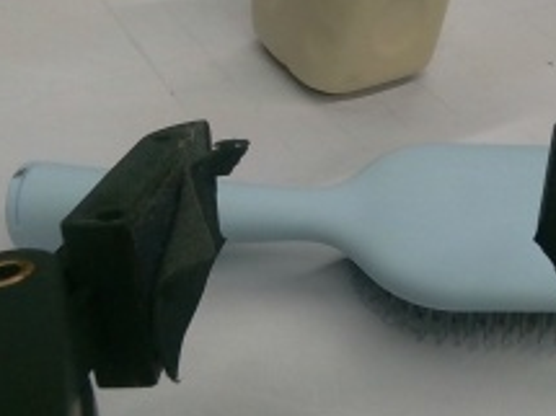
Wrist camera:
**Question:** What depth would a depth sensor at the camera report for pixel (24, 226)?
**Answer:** Its depth is about 185 mm.

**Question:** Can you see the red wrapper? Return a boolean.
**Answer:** False

